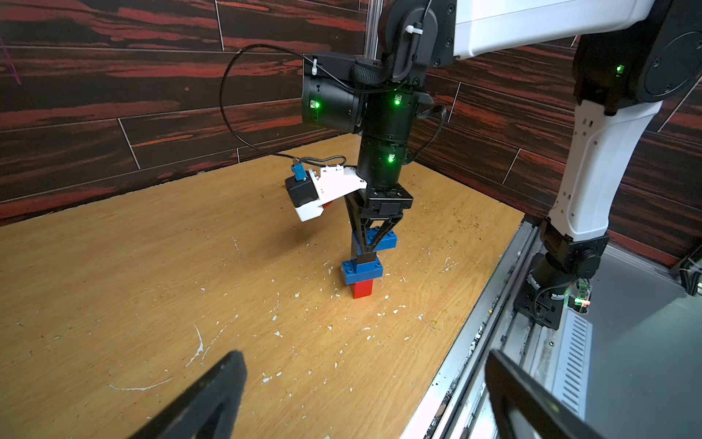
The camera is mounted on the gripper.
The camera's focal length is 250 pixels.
Quick one: fingertip distance to the blue oblong studded brick located at (x=361, y=271)? (in metres)
0.287 meters.

